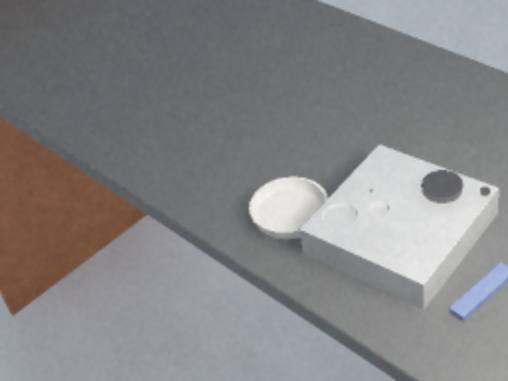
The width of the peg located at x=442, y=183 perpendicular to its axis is 53 millimetres.
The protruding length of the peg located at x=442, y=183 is 10 millimetres.
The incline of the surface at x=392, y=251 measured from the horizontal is 0°.
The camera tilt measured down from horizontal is 42°.
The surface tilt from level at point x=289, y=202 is 0°.
